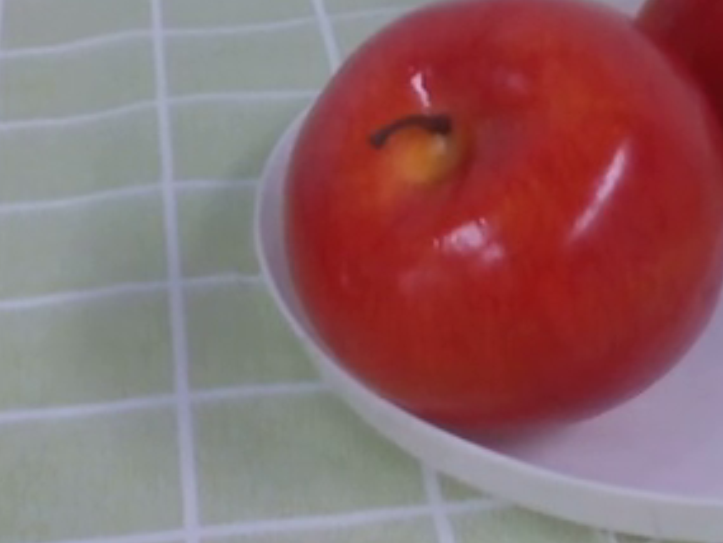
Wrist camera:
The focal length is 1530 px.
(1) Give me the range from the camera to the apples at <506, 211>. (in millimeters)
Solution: Roughly 268 millimeters.
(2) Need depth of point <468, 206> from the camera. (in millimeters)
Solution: I'd say 270 millimeters.
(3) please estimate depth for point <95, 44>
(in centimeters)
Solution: That's 45.7 centimeters.
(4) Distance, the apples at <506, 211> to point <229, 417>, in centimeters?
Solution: ~8.6 centimeters
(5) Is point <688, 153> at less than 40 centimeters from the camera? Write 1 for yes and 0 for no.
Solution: 1
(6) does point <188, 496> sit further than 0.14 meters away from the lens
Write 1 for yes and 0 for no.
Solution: 1
